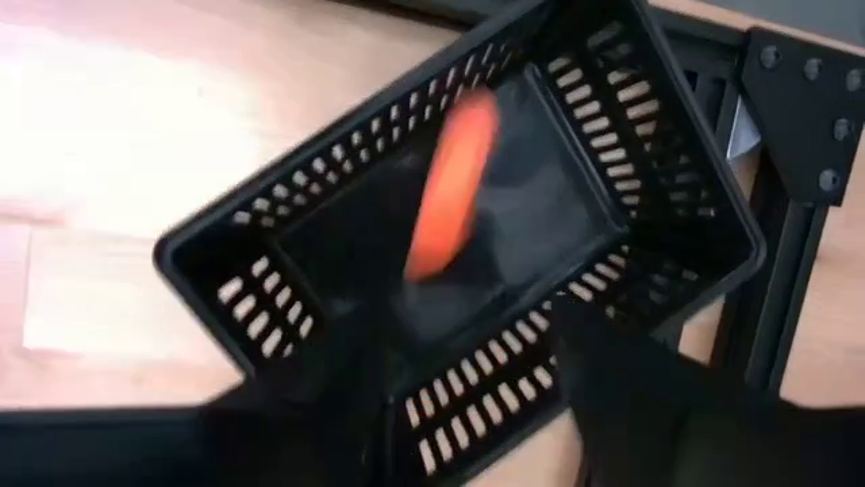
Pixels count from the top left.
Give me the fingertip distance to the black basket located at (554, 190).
Approximately 8.9 centimetres.
